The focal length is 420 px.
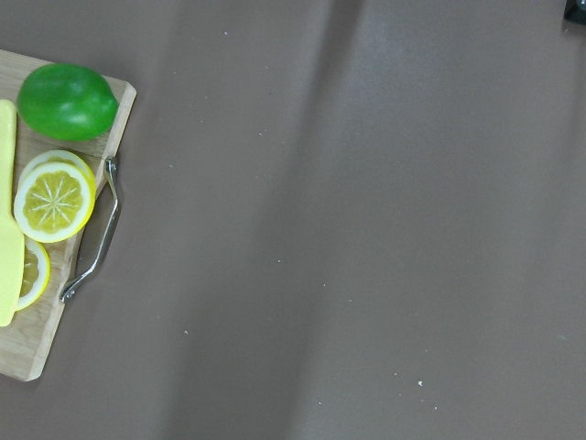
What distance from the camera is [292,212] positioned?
332 mm

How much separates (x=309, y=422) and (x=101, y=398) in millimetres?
159

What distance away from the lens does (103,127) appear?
30.9cm

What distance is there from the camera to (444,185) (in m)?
0.33

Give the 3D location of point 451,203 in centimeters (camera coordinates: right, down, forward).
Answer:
(12.2, -1.2, 32.7)

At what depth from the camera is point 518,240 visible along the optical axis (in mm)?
321

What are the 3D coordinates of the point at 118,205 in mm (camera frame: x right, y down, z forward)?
(-141, -10, 340)

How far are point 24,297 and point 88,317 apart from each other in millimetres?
47

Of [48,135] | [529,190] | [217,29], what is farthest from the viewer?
[217,29]

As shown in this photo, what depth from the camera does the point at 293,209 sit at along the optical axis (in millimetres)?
333

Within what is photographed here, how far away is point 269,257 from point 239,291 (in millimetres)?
35

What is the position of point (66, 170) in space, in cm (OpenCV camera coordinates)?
(-16.8, -3.6, 31.2)

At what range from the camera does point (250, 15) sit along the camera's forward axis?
1.169 ft

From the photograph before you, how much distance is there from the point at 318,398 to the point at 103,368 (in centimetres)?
16.5

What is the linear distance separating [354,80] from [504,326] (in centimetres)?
22.2

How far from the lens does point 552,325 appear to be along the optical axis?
31.2cm

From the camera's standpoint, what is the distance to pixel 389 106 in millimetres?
340

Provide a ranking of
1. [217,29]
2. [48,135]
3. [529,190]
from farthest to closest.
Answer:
[217,29] → [529,190] → [48,135]

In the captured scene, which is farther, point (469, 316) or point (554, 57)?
point (554, 57)

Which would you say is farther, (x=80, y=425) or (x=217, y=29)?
(x=217, y=29)

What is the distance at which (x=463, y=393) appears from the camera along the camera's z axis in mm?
309

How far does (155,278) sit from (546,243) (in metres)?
0.30
